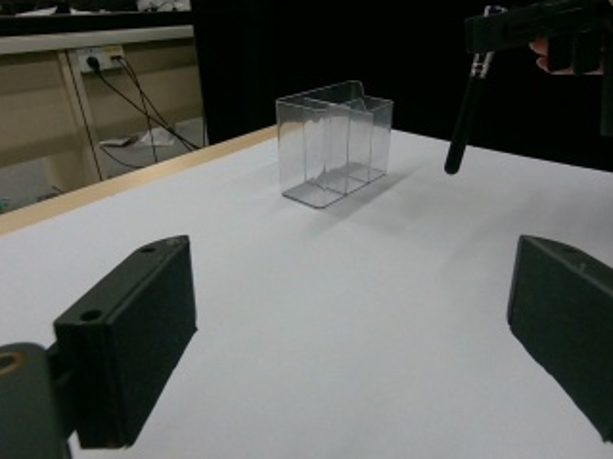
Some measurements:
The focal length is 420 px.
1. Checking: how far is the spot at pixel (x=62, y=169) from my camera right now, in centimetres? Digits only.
181.8
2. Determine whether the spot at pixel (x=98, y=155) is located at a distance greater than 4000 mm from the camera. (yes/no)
No
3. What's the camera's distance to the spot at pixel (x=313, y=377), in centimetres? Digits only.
24.0
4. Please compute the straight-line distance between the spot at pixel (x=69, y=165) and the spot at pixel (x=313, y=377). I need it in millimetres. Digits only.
1834
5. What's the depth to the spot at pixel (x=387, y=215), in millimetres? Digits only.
411
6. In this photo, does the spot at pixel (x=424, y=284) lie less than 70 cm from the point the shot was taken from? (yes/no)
Yes
